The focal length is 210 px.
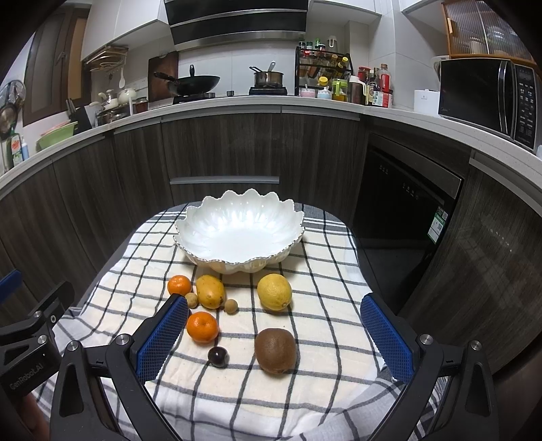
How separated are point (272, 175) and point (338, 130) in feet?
1.25

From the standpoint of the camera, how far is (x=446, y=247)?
35.7 cm

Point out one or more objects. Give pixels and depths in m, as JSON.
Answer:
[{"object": "white scalloped bowl", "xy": [239, 234], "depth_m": 0.496}, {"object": "checked cloth", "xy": [325, 288], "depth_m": 0.370}]

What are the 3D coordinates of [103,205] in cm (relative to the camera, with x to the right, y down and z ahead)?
(-95.1, -15.6, 87.4)

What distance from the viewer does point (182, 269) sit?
0.40 m

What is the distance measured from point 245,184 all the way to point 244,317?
78.0cm

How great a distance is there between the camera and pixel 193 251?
1.370 ft

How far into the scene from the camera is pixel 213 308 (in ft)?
1.04

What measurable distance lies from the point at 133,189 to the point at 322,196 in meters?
1.08

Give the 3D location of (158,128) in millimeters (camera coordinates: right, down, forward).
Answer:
(-570, -520, 824)

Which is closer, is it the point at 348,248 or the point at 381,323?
the point at 381,323

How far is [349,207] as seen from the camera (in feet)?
3.42

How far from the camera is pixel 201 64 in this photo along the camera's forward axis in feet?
3.41

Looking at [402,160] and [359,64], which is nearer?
[402,160]

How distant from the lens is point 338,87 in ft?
2.61

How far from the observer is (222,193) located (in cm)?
103.0

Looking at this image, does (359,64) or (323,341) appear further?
(359,64)

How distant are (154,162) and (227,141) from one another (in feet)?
1.37
